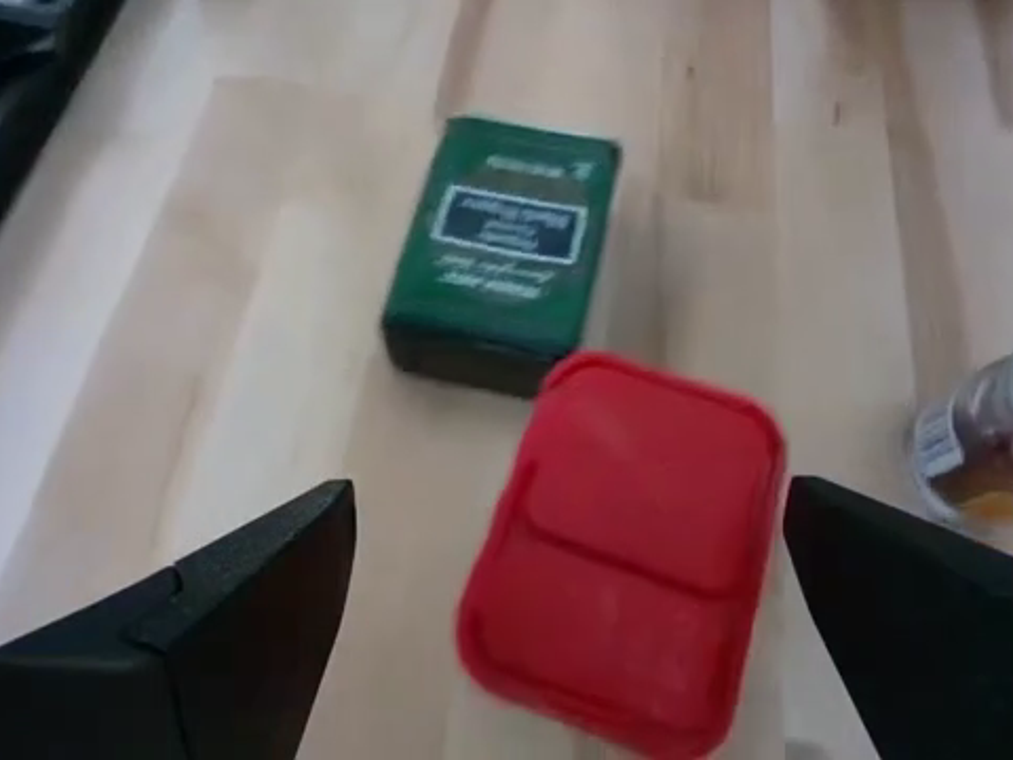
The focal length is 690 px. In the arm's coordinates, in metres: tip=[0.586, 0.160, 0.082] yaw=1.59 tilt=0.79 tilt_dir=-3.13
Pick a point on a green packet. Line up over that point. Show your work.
Green packet: pixel (497, 271)
Going straight down, the gripper lands at: (569, 519)
Offset right in the image ~ -0.014 m
Offset up in the image ~ 0.086 m
Image right, in the arm's axes = (cos(yaw), sin(yaw)) = (cos(1.59), sin(1.59)) = (-0.019, 1.000)
Image up, in the arm's axes = (-sin(yaw), cos(yaw)) = (-1.000, -0.019)
Move = offset right * image right + offset up * image up = -0.014 * (-0.019, 1.000) + 0.086 * (-1.000, -0.019) = (-0.086, -0.016) m
Target = tip + move = (0.586, 0.160) + (-0.086, -0.016) = (0.500, 0.144) m
Length of the move = sqrt((-0.086)**2 + (-0.016)**2) = 0.087 m
Already lined up (within 0.02 m)? 0.087 >= 0.02, so no
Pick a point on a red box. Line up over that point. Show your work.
Red box: pixel (615, 587)
Going straight down, the gripper lands at: (569, 519)
Offset right in the image ~ 0.007 m
Offset up in the image ~ -0.011 m
Image right, in the arm's axes = (cos(yaw), sin(yaw)) = (cos(1.59), sin(1.59)) = (-0.019, 1.000)
Image up, in the arm's axes = (-sin(yaw), cos(yaw)) = (-1.000, -0.019)
Move = offset right * image right + offset up * image up = 0.007 * (-0.019, 1.000) + (-0.011) * (-1.000, -0.019) = (0.011, 0.007) m
Target = tip + move = (0.586, 0.160) + (0.011, 0.007) = (0.597, 0.167) m
Length of the move = sqrt(0.011**2 + 0.007**2) = 0.013 m
Already lined up (within 0.02 m)? 0.013 < 0.02, so yes
